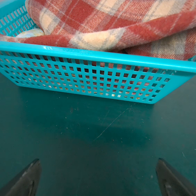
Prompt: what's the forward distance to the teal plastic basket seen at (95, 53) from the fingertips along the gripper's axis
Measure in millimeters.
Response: 70mm

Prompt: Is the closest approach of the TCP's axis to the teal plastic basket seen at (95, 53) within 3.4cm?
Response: no

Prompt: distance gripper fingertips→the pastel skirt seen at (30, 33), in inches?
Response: 10.8in

